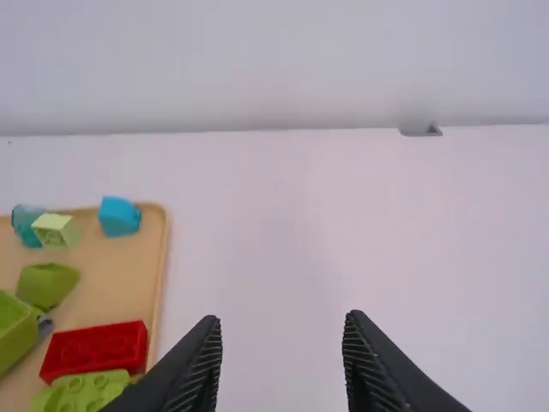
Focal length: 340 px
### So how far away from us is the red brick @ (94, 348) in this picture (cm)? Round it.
24

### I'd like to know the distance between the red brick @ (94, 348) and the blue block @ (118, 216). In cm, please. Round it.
14

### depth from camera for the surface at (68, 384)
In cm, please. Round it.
22

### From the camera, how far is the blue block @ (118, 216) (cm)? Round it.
34

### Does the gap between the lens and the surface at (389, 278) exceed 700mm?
nope

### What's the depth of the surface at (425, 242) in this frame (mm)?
352

